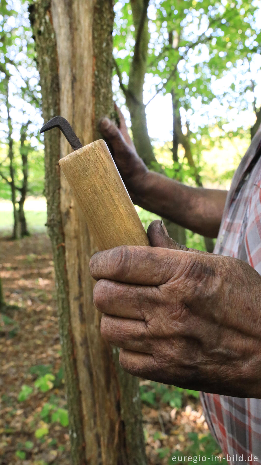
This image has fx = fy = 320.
[request] is the camera less than 16 inches away from the spot at (x=205, y=353)
Return a boolean.
[reply] True
[request] What's the depth to the bark peeling tool at (x=99, y=190)? Use a full sentence.
[reply] The camera sees the bark peeling tool at (x=99, y=190) at a depth of 11.0 inches.
[request] How far is the spot at (x=243, y=314) from where the picture was taken? Use a full sentence.
[reply] The distance from the camera to the spot at (x=243, y=314) is 10.3 inches.
[request] Find out if the spot at (x=167, y=369) is farther than 22 inches from the camera
Return a boolean.
[reply] False
[request] What depth does the camera see the spot at (x=242, y=331) at? Use a full sentence.
[reply] From the lens, the spot at (x=242, y=331) is about 10.4 inches away.
[request] Between the spot at (x=242, y=331) and the bark peeling tool at (x=99, y=190), how far is it? Use a full sentence.
[reply] The distance of the bark peeling tool at (x=99, y=190) from the spot at (x=242, y=331) is about 6.6 inches.
